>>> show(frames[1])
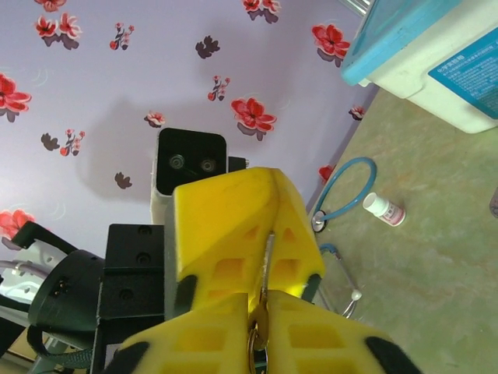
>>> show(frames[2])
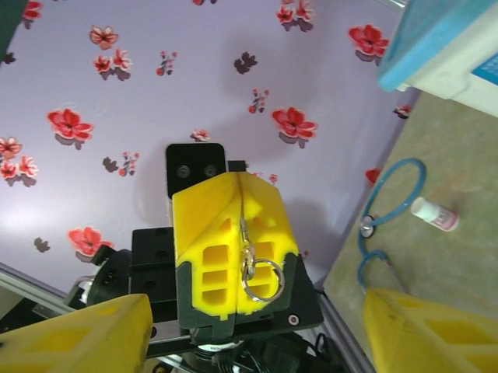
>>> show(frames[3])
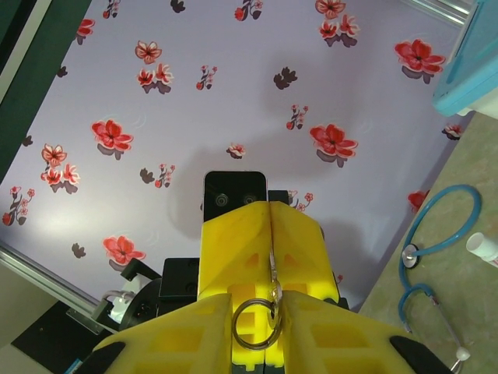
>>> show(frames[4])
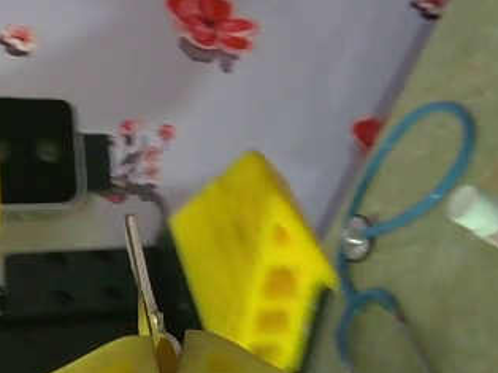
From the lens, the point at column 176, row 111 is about 740 mm away.
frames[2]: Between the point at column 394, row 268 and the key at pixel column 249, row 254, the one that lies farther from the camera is the point at column 394, row 268.
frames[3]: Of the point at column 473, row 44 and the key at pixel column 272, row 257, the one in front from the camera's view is the key at pixel column 272, row 257.
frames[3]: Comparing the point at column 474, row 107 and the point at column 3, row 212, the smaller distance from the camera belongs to the point at column 474, row 107.
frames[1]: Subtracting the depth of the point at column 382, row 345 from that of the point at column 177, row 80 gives 653 mm.
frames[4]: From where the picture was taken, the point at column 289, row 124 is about 770 mm away.
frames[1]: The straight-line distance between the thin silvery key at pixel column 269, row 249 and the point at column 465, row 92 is 332 mm.
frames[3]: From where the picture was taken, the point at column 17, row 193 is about 805 mm away.
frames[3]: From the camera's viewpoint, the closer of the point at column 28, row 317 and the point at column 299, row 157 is the point at column 299, row 157.
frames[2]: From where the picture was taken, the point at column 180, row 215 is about 120 mm away.
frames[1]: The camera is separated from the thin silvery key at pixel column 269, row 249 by 88 mm.
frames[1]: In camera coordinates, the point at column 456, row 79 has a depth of 301 mm.
